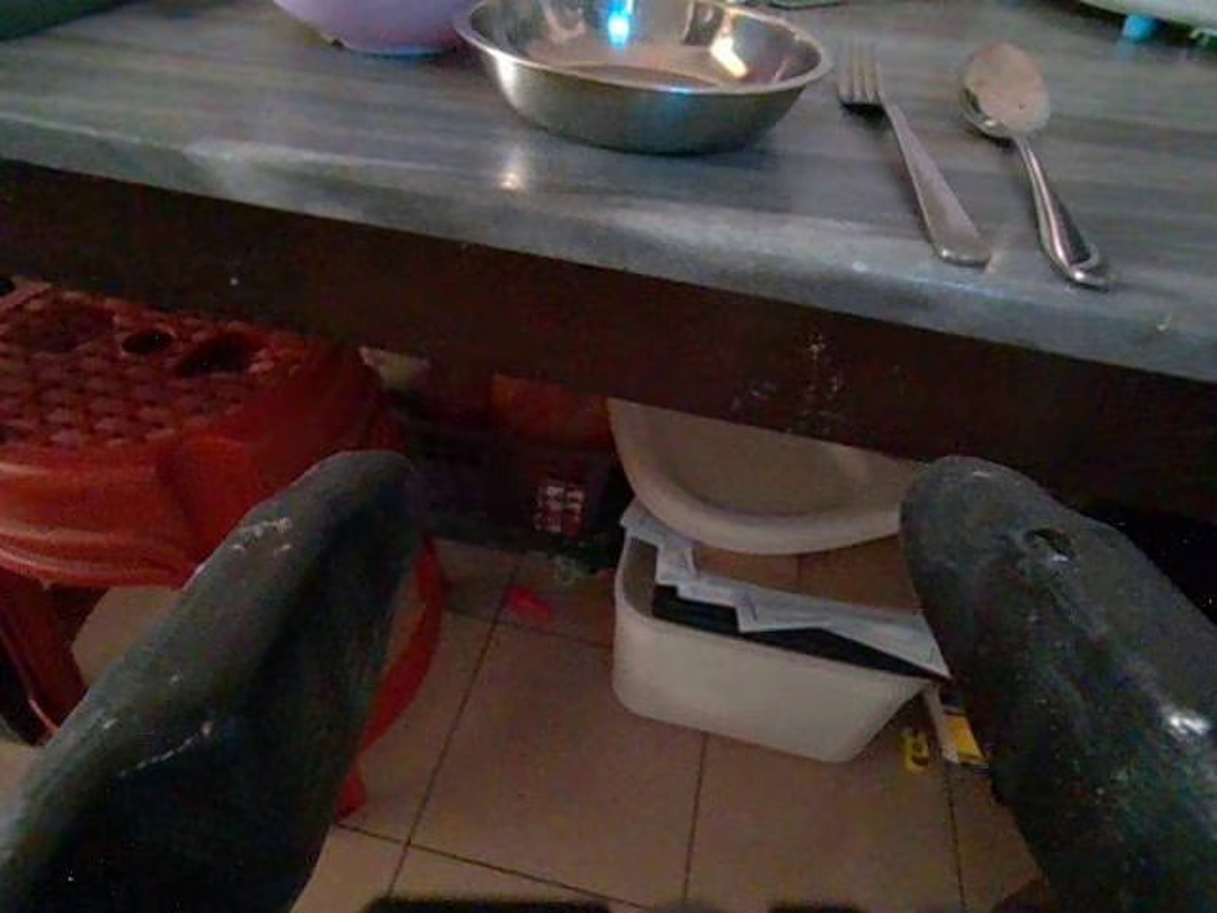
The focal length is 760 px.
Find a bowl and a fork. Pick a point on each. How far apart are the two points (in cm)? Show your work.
Bowl: pixel (632, 96), depth: about 24.9 cm
Fork: pixel (957, 238), depth: about 24.5 cm
Offset across the image: about 11.6 cm
Depth offset = 24.9 - 24.5 = 0.4 cm
Total distance = sqrt(offset across the image^2 + depth offset^2) = sqrt(11.6^2 + 0.4^2) = 11.6 cm
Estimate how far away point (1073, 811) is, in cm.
6.7
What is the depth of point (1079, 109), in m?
0.386
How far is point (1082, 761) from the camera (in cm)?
6.6
